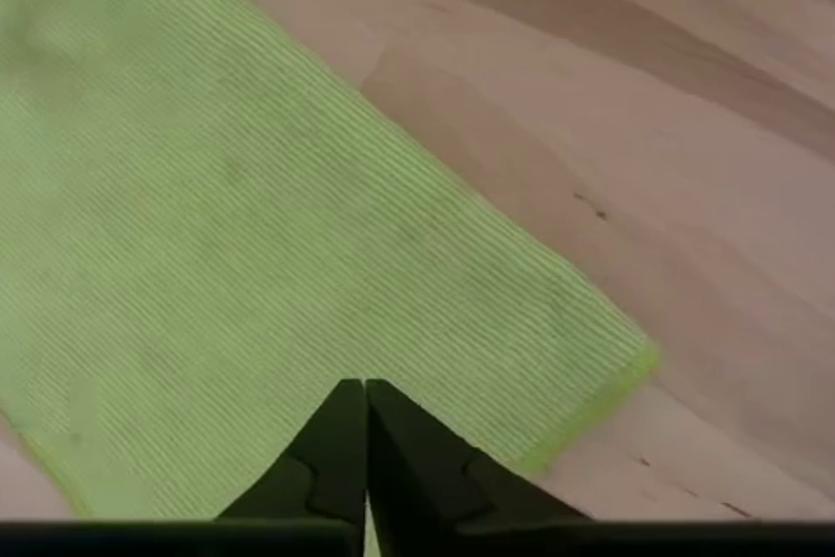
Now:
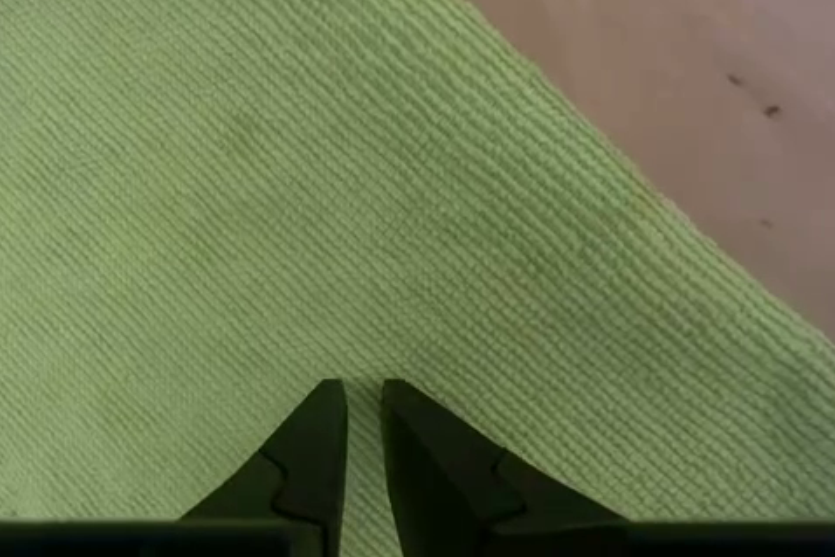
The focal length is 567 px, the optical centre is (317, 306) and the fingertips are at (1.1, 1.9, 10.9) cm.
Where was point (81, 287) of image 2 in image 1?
[129, 274]
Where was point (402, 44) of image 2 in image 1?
[322, 115]
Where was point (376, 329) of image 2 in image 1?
[319, 285]
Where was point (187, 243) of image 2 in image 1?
[198, 241]
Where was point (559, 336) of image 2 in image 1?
[427, 277]
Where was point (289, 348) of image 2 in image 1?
[267, 304]
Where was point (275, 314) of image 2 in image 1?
[256, 281]
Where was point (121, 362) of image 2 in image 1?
[157, 322]
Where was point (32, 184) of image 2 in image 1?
[97, 210]
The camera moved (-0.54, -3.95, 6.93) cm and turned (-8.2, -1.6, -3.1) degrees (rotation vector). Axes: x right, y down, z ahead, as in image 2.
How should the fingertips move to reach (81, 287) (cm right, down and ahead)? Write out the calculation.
Match in image 1: (129, 274)
Lens distortion: small
With the camera's turn undone = (129, 274) rotated by (8.2, 1.6, 3.1) degrees = (147, 182)
Disparity in y = 182 - 287 = -105 px
Pixels from centre = 182 - 306 = -124 px
Depth = (focal length * move down - pixels from centre * move ahead) / disparity = (567 * (-3.95) - (-124) * 6.93) / (-105) = (-2239.65 - (-859.32)) / (-105) = -1380.33 / (-105) = 13.1 cm
Right of the camera = (x - centre x) * depth / focal length = (81 - 317) * 13.1 / 567 = -5.5 cm
Down from the camera = (y - centre y) * depth / focal length = (287 - 306) * 13.1 / 567 = -0.4 cm
From the fingertips = (right, down, depth) - fingertips = (-5.5, -0.4, 13.1) - (1.1, 1.9, 10.9) = (-6.6, -2.3, 2.2) cm
Would the fingertips close on that exact spot? no
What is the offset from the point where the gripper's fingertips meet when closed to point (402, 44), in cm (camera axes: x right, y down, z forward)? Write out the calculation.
Match in image 1: (322, 115)
Lens distortion: small
With the camera's turn undone = (322, 115) rotated by (8.2, 1.6, 3.1) degrees = (352, 20)
Disparity in x = 352 - 402 = -50 px
Pixels from centre = 352 - 317 = 35 px
Depth = (focal length * move right - pixels from centre * move ahead) / disparity = (567 * (-0.54) - 35 * 6.93) / (-50) = (-306.18 - 242.55) / (-50) = -548.73 / (-50) = 11.0 cm
Right of the camera = (x - centre x) * depth / focal length = (402 - 317) * 11.0 / 567 = 1.6 cm
Down from the camera = (y - centre y) * depth / focal length = (44 - 306) * 11.0 / 567 = -5.1 cm
From the fingertips = (right, down, depth) - fingertips = (1.6, -5.1, 11.0) - (1.1, 1.9, 10.9) = (0.5, -7.0, 0.1) cm
Would the fingertips close on that exact spot? no
